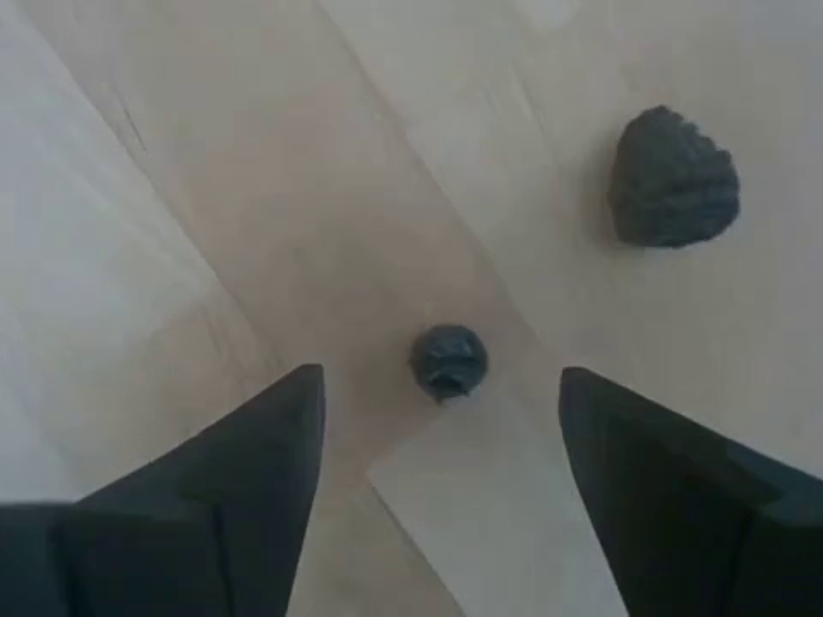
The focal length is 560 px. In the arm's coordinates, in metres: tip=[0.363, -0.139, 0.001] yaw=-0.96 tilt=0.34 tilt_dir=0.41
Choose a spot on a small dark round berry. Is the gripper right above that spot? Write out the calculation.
Small dark round berry: at (451, 359)
Where the gripper would land: (451, 402)
Gap right in the picture ~ -0.002 m
Gap up in the picture ~ 0.010 m
Picture right, in the arm's axes = (cos(yaw), sin(yaw)) = (cos(-0.96), sin(-0.96)) = (0.574, -0.819)
Picture up, in the arm's axes = (-sin(yaw), cos(yaw)) = (0.819, 0.574)
Move = gap right * picture right + gap up * picture up = -0.002 * (0.574, -0.819) + 0.010 * (0.819, 0.574) = (0.007, 0.007) m
New position = tip + move = (0.363, -0.139) + (0.007, 0.007) = (0.370, -0.132) m
Length of the move = sqrt(0.007**2 + 0.007**2) = 0.010 m
Lined up (within 0.02 m)? 0.010 < 0.02, so yes
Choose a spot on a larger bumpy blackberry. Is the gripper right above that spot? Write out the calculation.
Larger bumpy blackberry: at (674, 177)
Where the gripper would land: (451, 402)
Gap right in the picture ~ 0.036 m
Gap up in the picture ~ 0.042 m
Picture right, in the arm's axes = (cos(yaw), sin(yaw)) = (cos(-0.96), sin(-0.96)) = (0.574, -0.819)
Picture up, in the arm's axes = (-sin(yaw), cos(yaw)) = (0.819, 0.574)
Move = gap right * picture right + gap up * picture up = 0.036 * (0.574, -0.819) + 0.042 * (0.819, 0.574) = (0.055, -0.005) m
New position = tip + move = (0.363, -0.139) + (0.055, -0.005) = (0.418, -0.144) m
Length of the move = sqrt(0.055**2 + (-0.005)**2) = 0.055 m
Lined up (within 0.02 m)? 0.055 >= 0.02, so no
